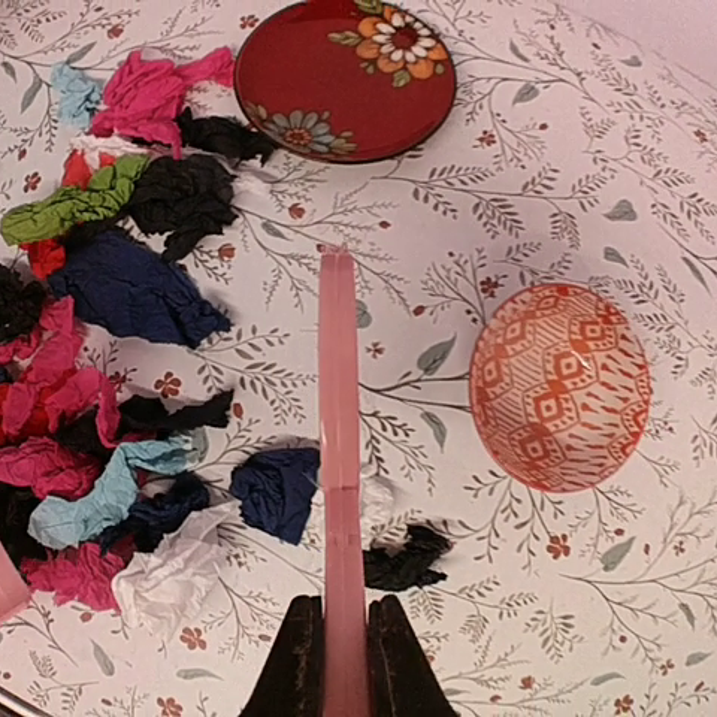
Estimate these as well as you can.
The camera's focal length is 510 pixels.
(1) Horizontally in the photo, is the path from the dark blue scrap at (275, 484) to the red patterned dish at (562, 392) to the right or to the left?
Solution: right
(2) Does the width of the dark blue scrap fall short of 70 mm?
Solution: yes
